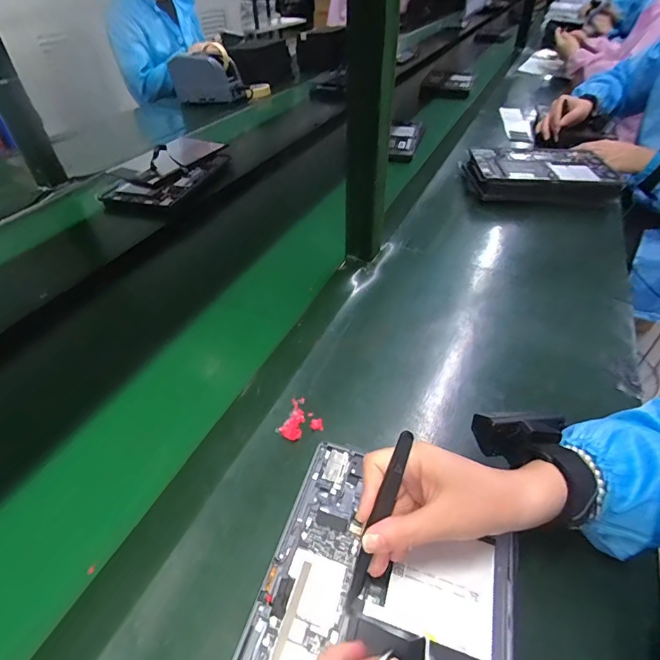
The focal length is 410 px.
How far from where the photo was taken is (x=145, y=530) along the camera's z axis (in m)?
0.325

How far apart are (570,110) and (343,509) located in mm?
1050

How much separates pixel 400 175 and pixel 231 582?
888mm

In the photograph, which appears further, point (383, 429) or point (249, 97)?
point (249, 97)

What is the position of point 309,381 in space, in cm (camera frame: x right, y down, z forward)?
(-2.3, 5.7, 45.3)

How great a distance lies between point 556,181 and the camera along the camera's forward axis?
0.744 metres

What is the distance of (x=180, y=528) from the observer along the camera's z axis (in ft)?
1.086

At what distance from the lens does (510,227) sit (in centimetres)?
71.3

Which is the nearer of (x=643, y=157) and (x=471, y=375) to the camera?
(x=471, y=375)

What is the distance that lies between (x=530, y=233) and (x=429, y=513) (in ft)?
1.915

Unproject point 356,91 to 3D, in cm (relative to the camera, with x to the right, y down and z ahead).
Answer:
(3.0, -27.3, 46.6)

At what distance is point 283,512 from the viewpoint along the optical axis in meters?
0.348

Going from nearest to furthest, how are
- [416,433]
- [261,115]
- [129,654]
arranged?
[129,654]
[416,433]
[261,115]

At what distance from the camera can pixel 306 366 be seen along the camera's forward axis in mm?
470

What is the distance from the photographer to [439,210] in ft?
2.459

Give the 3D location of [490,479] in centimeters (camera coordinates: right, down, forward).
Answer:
(10.9, 10.1, 27.5)

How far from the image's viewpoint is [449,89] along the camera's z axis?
4.416 ft

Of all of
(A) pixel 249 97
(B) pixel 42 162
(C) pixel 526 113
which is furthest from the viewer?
(A) pixel 249 97

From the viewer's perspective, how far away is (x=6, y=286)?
791 mm

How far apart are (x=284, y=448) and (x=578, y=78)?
1704 mm

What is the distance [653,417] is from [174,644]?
0.390m

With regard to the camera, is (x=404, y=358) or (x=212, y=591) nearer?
(x=212, y=591)

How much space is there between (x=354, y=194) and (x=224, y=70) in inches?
41.68
